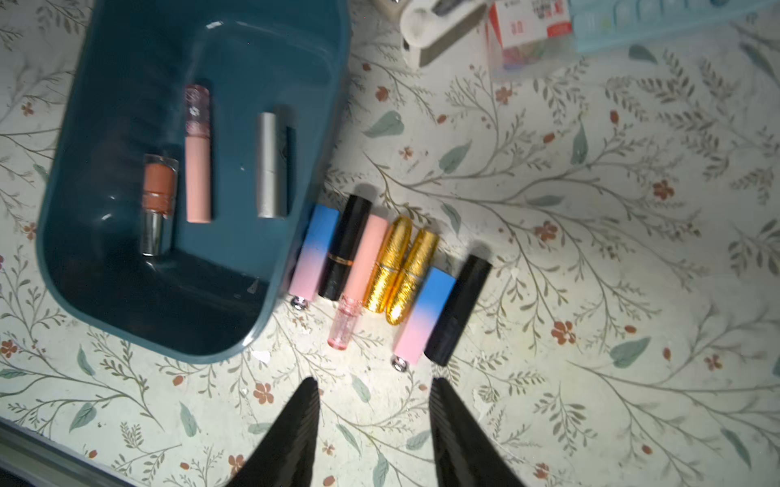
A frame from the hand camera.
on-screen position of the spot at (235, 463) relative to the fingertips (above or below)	Below.
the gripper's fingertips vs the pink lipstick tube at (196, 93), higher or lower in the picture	Lower.
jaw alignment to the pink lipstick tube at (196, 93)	14.8 cm left; 8.7 cm up.
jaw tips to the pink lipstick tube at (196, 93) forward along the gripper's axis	18.2 cm.
